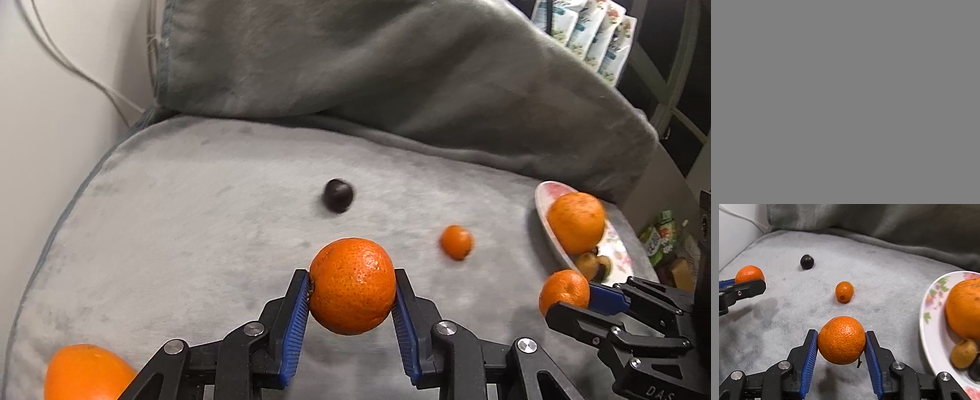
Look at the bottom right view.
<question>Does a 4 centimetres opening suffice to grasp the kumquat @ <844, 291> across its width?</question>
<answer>Yep</answer>
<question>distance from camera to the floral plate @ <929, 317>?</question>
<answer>14.3 centimetres</answer>
